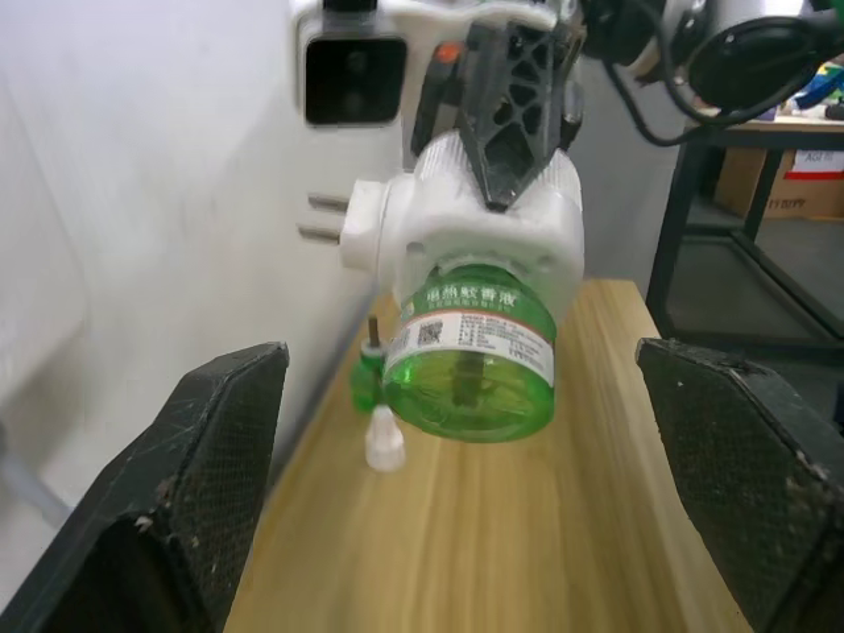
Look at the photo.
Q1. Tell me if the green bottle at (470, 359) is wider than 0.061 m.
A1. no

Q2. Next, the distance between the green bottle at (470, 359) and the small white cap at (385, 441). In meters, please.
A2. It's about 0.216 m.

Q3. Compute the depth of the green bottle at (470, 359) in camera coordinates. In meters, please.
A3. Estimated at 0.110 m.

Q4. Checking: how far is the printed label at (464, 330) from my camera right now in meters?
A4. The printed label at (464, 330) sits about 0.112 m away.

